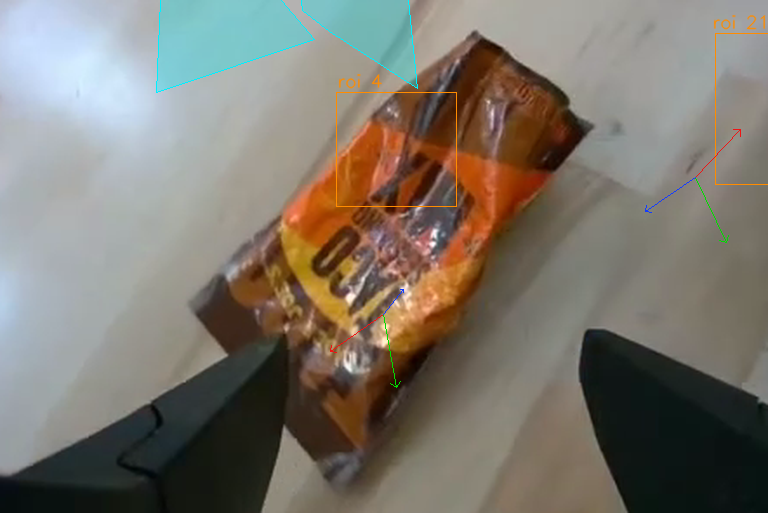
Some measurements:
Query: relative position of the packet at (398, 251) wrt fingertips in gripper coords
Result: To get to the packet at (398, 251): 7 millimeters left, 1 millimeter up and 56 millimeters forward.
